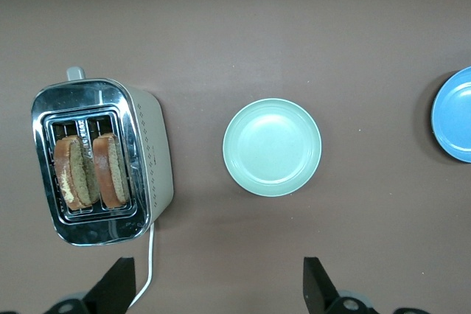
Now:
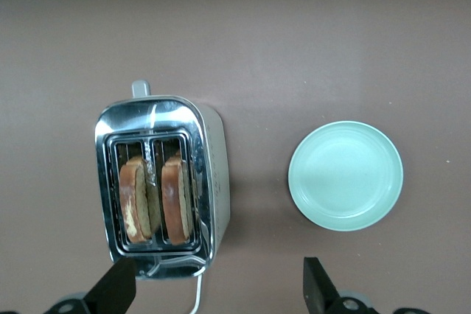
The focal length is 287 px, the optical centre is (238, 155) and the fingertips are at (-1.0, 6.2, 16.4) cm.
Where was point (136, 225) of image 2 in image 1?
[73, 192]
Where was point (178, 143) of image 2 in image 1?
[109, 119]
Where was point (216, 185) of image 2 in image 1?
[149, 157]
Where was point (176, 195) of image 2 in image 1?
[106, 162]
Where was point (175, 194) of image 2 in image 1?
[105, 161]
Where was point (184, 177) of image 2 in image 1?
[117, 149]
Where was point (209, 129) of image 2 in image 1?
[140, 107]
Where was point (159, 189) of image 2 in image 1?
[94, 159]
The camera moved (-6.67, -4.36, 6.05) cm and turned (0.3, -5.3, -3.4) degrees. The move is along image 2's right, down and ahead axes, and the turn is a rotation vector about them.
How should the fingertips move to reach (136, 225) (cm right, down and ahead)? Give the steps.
In image 1: (73, 192)
Lens distortion: small
Corrected for the turn = (73, 192) rotated by (-0.3, 5.3, 3.4) degrees = (105, 183)
Shift in y = 183 - 225 = -42 px
Pixels from centre = 183 - 155 = 28 px
Depth = (focal length × move down - pixels from centre × move ahead) / shift = (287 × (-4.36) - 28 × 6.05) / (-42) = (-1251.32 - 169.4) / (-42) = -1420.72 / (-42) = 33.8 cm
Right of the camera ≈ -12.1 cm
Down from the camera ≈ 8.4 cm
Offset = (right, down, depth) - fingertips = (-12.1, 8.4, 33.8) - (-1.0, 6.2, 16.4) = (-11.1, 2.2, 17.4) cm
If I closed now, would that point be between the fingertips? no
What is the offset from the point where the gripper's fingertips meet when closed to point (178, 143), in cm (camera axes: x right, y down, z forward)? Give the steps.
In image 1: (109, 119)
Lens distortion: small
Corrected for the turn = (109, 119) rotated by (-0.3, 5.3, 3.4) degrees = (142, 115)
Shift in x = 142 - 178 = -36 px
Pixels from centre = 142 - 238 = -96 px
Depth = (focal length × move right - pixels from centre × move ahead) / shift = (287 × (-6.67) - (-96) × 6.05) / (-36) = (-1914.29 - (-580.8)) / (-36) = -1333.49 / (-36) = 37.0 cm
Right of the camera = (x - centre x) × depth / focal length = (178 - 238) × 37.0 / 287 = -7.7 cm
Down from the camera = (y - centre y) × depth / focal length = (143 - 155) × 37.0 / 287 = -1.5 cm
Offset = (right, down, depth) - fingertips = (-7.7, -1.5, 37.0) - (-1.0, 6.2, 16.4) = (-6.7, -7.7, 20.6) cm
If I closed now, would that point be between the fingertips? no
